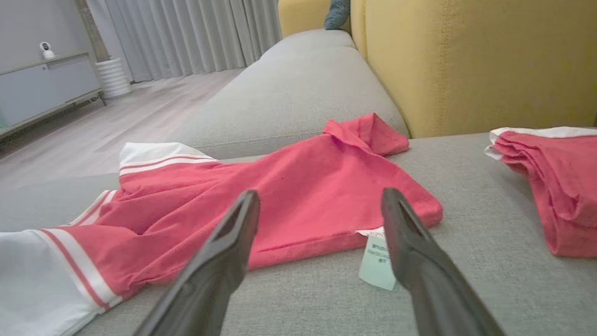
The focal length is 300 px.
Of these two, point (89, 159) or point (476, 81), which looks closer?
point (476, 81)

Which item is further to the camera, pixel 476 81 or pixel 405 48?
pixel 405 48

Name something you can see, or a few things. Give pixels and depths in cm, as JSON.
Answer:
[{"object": "care label", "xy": [378, 261], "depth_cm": 20.3}, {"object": "garment", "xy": [304, 193], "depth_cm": 29.8}, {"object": "yellow backrest", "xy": [494, 27], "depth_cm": 44.3}]

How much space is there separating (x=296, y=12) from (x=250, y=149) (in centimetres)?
242.7

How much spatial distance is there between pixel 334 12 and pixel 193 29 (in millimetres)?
2120

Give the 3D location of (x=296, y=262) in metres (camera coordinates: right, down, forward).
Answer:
(-0.002, 0.075, 0.239)

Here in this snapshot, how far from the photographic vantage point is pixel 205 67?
3.875 meters

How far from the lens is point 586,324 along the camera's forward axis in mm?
160

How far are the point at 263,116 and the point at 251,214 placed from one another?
0.607 m

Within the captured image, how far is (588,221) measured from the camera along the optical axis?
0.593 feet

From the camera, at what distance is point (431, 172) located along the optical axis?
1.063 ft

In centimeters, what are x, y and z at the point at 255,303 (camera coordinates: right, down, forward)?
(-3.1, 9.6, 21.4)

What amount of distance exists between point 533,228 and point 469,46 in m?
0.346

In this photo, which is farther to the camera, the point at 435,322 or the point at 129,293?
the point at 129,293

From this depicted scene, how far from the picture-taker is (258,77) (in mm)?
1042

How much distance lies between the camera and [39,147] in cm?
213.2

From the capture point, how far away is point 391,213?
0.306ft

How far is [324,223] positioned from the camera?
256 millimetres
